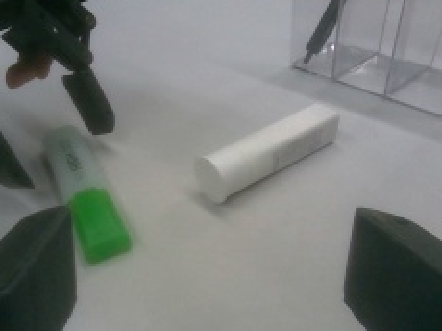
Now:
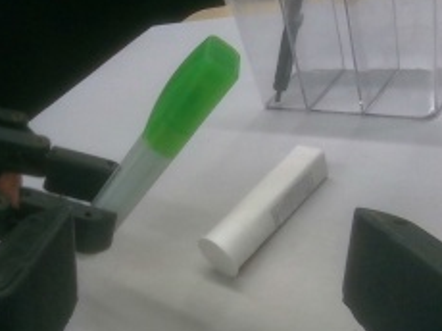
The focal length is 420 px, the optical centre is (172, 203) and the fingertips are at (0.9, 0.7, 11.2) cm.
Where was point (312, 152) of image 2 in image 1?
[328, 112]
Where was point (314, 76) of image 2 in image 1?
[348, 51]
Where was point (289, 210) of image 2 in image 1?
[289, 160]
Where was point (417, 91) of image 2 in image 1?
out of view
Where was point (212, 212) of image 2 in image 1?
[218, 136]
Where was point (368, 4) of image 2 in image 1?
[423, 2]
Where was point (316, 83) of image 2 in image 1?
[348, 58]
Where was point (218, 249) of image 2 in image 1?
[214, 172]
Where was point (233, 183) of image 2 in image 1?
[244, 119]
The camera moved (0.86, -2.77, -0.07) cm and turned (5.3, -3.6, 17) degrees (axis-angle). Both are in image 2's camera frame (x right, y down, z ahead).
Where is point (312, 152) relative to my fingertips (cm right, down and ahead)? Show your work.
Match in image 1: (328, 112)
Lens distortion: small
Without the rotation = (328, 112) rotated by (-5.3, 3.6, -17) degrees = (327, 104)
Parallax in y = 104 - 152 = -48 px
Pixels from centre = 104 - 203 = -99 px
Depth = (focal length · move down - pixels from centre · move ahead) / parallax = (420 · (-2.77) - (-99) · (-0.07)) / (-48) = (-1163.4 - 6.93) / (-48) = -1170.33 / (-48) = 24.4 cm
Right of the camera = (x - centre x) · depth / focal length = (312 - 172) · 24.4 / 420 = 8.1 cm
Down from the camera = (y - centre y) · depth / focal length = (152 - 203) · 24.4 / 420 = -3.0 cm
From the fingertips = (right, down, depth) - fingertips = (8.1, -3.0, 24.4) - (0.9, 0.7, 11.2) = (7.2, -3.7, 13.2) cm
Is that point where the fingertips would close? no
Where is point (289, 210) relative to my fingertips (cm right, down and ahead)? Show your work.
Match in image 1: (289, 160)
Lens distortion: small
Without the rotation = (289, 160) rotated by (-5.3, 3.6, -17) degrees = (304, 162)
Parallax in y = 162 - 210 = -48 px
Pixels from centre = 162 - 203 = -41 px
Depth = (focal length · move down - pixels from centre · move ahead) / parallax = (420 · (-2.77) - (-41) · (-0.07)) / (-48) = (-1163.4 - 2.87) / (-48) = -1166.27 / (-48) = 24.3 cm
Right of the camera = (x - centre x) · depth / focal length = (289 - 172) · 24.3 / 420 = 6.8 cm
Down from the camera = (y - centre y) · depth / focal length = (210 - 203) · 24.3 / 420 = 0.4 cm
From the fingertips = (right, down, depth) - fingertips = (6.8, 0.4, 24.3) - (0.9, 0.7, 11.2) = (5.9, -0.3, 13.1) cm
Is that point where the fingertips would close? no
